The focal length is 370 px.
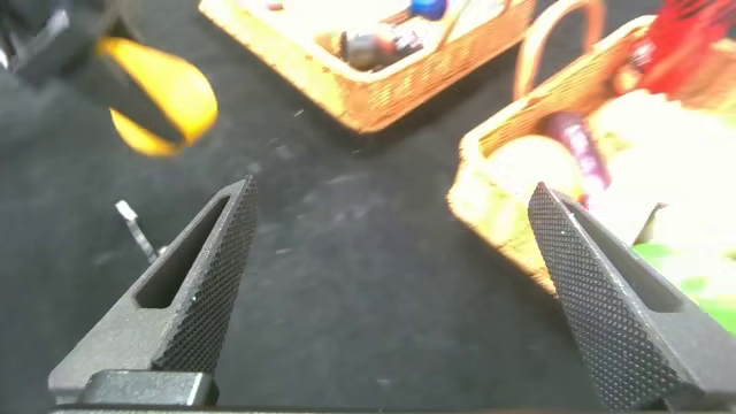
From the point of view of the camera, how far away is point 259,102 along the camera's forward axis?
0.434 metres

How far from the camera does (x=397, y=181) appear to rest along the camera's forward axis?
14.15 inches

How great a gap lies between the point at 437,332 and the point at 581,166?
0.589 feet

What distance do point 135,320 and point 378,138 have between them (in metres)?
0.340

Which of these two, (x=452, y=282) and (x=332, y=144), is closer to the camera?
(x=452, y=282)

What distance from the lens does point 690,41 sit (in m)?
0.328

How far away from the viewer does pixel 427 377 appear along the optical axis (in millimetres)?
255

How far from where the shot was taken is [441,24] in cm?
50.6

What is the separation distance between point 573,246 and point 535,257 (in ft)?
0.658

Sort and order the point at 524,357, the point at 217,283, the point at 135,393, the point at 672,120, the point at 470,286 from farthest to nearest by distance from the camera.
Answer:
1. the point at 672,120
2. the point at 470,286
3. the point at 524,357
4. the point at 217,283
5. the point at 135,393

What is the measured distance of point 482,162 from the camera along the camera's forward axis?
0.278 meters

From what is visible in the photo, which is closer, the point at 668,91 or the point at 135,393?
the point at 135,393

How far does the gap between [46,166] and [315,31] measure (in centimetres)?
34.6

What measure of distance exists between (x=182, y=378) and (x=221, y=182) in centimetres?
32.4

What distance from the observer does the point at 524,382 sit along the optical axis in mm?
251

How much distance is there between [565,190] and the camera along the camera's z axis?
267mm

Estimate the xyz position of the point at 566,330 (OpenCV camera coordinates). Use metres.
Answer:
(0.146, 0.087, 0.271)

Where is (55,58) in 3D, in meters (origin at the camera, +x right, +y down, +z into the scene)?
(-0.174, -0.086, 0.207)

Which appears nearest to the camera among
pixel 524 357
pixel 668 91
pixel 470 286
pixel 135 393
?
pixel 135 393

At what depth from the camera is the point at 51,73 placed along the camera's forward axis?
21.1cm

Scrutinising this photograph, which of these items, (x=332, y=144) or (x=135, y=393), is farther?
(x=332, y=144)

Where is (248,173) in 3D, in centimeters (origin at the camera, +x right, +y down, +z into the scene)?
(-11.5, -3.7, 36.9)

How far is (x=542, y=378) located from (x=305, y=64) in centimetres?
36.7
